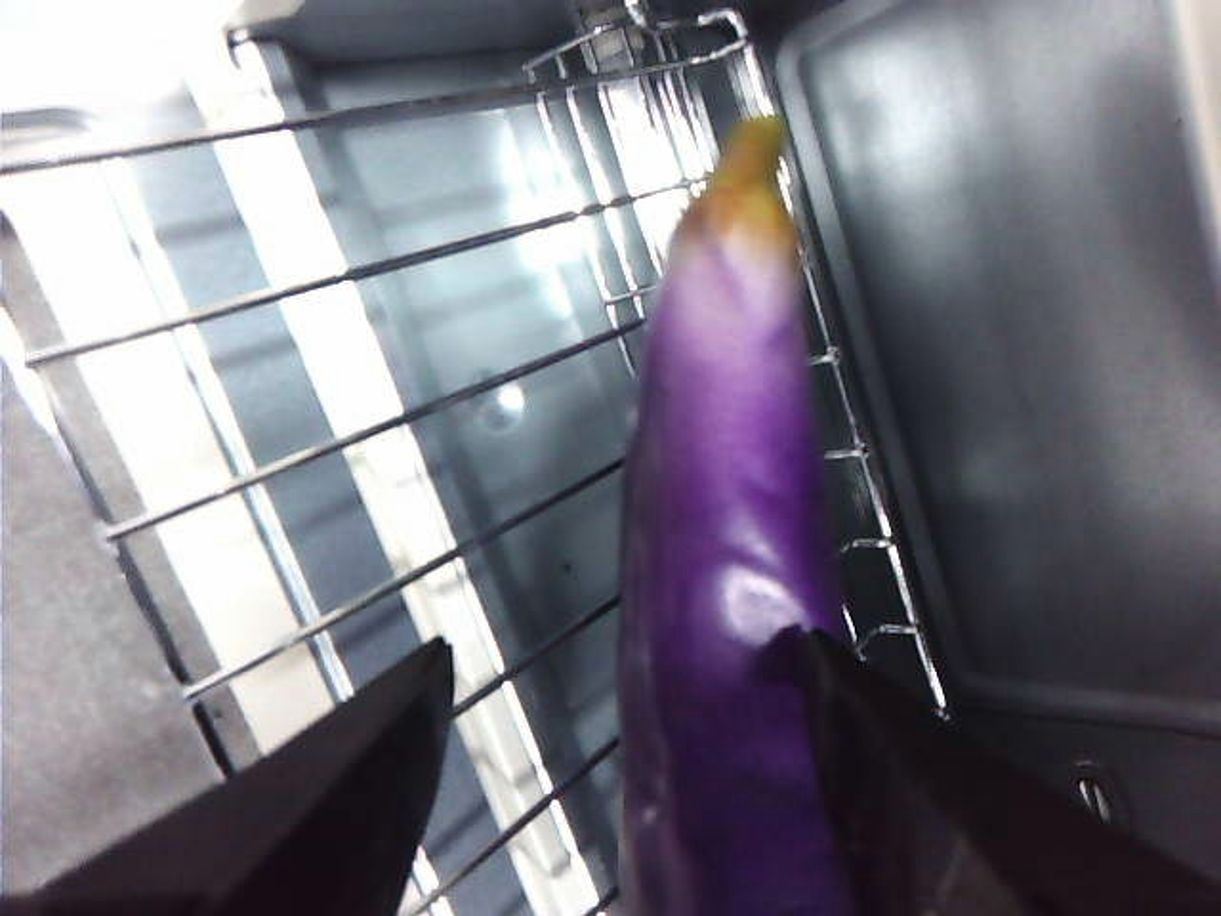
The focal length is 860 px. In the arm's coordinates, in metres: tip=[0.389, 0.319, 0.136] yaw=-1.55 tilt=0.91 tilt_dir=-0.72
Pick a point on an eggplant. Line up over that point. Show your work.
Eggplant: at (735, 651)
Going straight down, the gripper lands at: (632, 662)
Gap right in the image ≈ 0.004 m
Gap up in the image ≈ 0.002 m
Image right, in the arm's axes = (cos(yaw), sin(yaw)) = (cos(-1.55), sin(-1.55)) = (0.021, -1.000)
Image up, in the arm's axes = (-sin(yaw), cos(yaw)) = (1.000, 0.021)
Move = gap right × image right + gap up × image up = 0.004 × (0.021, -1.000) + 0.002 × (1.000, 0.021) = (0.002, -0.004) m
Target = tip + move = (0.389, 0.319) + (0.002, -0.004) = (0.391, 0.315) m
Length of the move = √(0.002² + (-0.004)²) = 0.004 m
Lined up before moving (within 0.02 m)? 0.004 < 0.02, so yes
